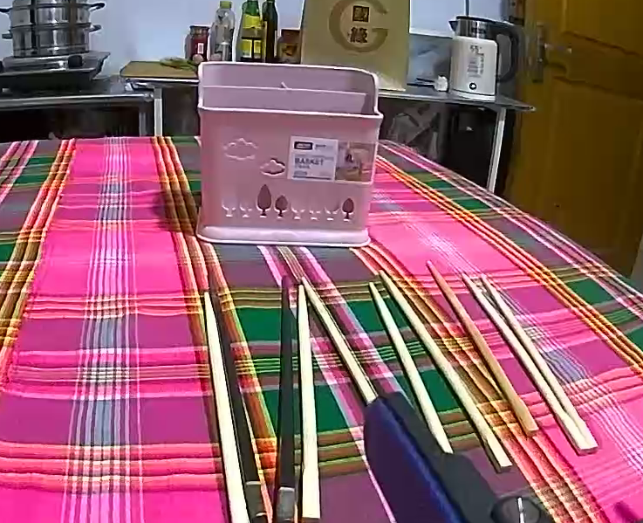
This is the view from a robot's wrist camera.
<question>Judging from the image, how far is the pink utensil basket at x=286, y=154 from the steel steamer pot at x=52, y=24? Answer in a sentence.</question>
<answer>The pink utensil basket at x=286, y=154 and the steel steamer pot at x=52, y=24 sit about 47.1 inches from each other.</answer>
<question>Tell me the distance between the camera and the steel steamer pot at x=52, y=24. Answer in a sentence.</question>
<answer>Looking through the camera, the steel steamer pot at x=52, y=24 is about 48.1 inches away.</answer>
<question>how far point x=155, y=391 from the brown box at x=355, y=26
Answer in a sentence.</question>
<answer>Measured point to point, point x=155, y=391 and the brown box at x=355, y=26 are 49.8 inches apart.</answer>
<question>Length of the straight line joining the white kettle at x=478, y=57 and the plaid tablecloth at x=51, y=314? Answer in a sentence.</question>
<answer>The white kettle at x=478, y=57 and the plaid tablecloth at x=51, y=314 are 55.7 inches apart.</answer>
